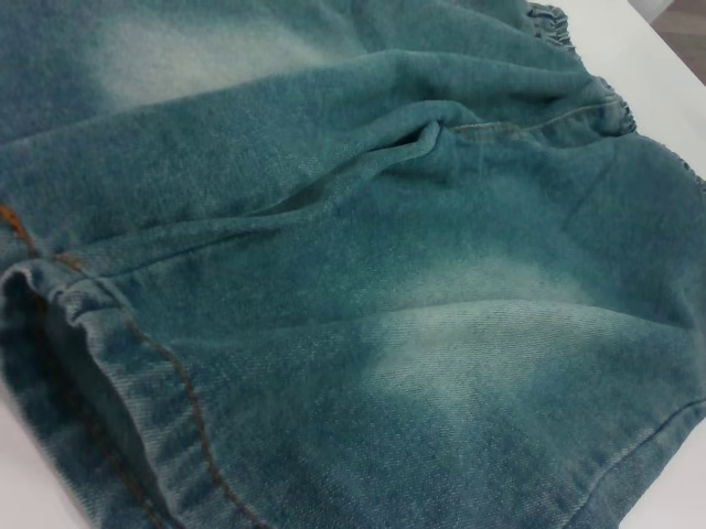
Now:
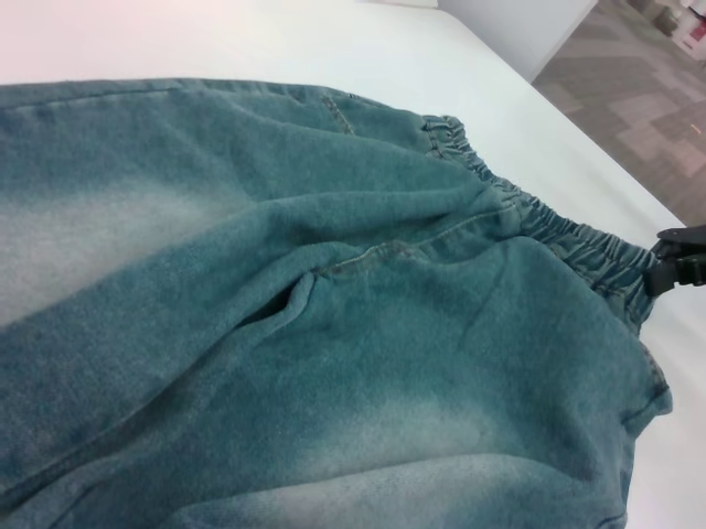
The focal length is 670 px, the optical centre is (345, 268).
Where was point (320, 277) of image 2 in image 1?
[445, 127]
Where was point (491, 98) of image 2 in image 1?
[608, 24]
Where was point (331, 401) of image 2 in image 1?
[441, 245]
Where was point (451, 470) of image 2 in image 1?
[552, 321]
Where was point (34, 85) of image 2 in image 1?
out of view
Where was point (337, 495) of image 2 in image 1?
[446, 314]
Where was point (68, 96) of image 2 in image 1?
out of view
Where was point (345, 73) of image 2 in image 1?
out of view
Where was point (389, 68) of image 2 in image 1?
out of view
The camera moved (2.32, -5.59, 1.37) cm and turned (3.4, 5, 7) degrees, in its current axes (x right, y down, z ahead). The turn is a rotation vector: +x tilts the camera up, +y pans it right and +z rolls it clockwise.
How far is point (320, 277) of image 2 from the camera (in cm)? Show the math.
Match in image 1: (445, 127)
Lens distortion: small
Without the rotation = (445, 127) rotated by (-3.4, -5, -7) degrees = (370, 162)
Shift in y = 162 − 277 = -115 px
Pixels from centre = 162 − 268 = -106 px
Depth = (focal length × move down − pixels from centre × move ahead) / shift = (670 × (-5.59) − (-106) × 1.37) / (-115) = (-3745.3 − (-145.22)) / (-115) = -3600.08 / (-115) = 31.3 cm
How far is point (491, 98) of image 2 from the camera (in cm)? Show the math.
Match in image 1: (608, 24)
Lens distortion: small
Without the rotation = (608, 24) rotated by (-3.4, -5, -7) degrees = (511, 49)
Shift in y = 49 − 98 = -49 px
Pixels from centre = 49 − 268 = -219 px
Depth = (focal length × move down − pixels from centre × move ahead) / shift = (670 × (-5.59) − (-219) × 1.37) / (-49) = (-3745.3 − (-300.03)) / (-49) = -3445.27 / (-49) = 70.3 cm
